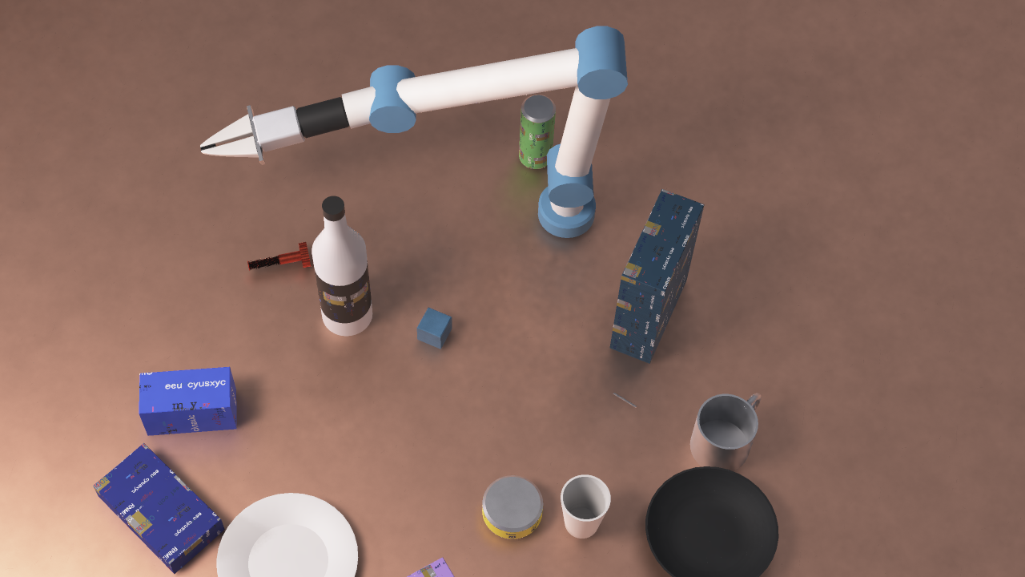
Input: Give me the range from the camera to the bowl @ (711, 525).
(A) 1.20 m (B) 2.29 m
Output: B
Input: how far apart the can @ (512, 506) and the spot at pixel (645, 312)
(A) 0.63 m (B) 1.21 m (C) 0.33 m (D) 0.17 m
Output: C
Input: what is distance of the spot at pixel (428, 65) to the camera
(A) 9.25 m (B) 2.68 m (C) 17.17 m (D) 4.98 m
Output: B
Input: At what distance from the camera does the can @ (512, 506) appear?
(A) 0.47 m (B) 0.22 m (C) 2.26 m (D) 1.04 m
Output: C
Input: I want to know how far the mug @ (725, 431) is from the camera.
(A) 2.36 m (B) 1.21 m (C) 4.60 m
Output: A
